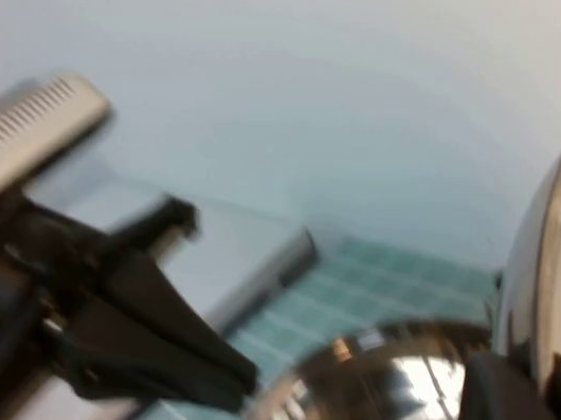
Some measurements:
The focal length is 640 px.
### Need to know the nearer one: the spot at <108, 37> or the spot at <115, 383>.
The spot at <115, 383>

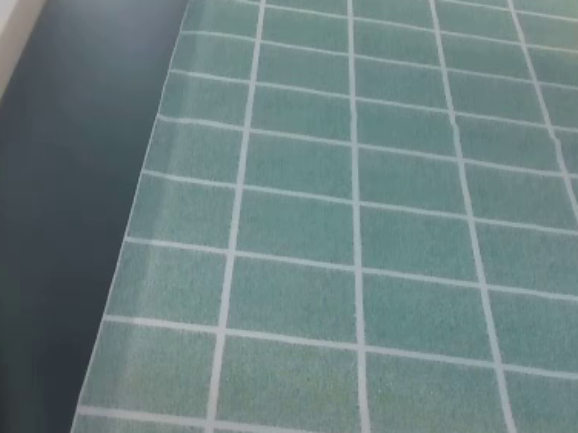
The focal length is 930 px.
### Need to know the nearer one: the spot at <320, 68> or the spot at <96, 271>.
The spot at <320, 68>

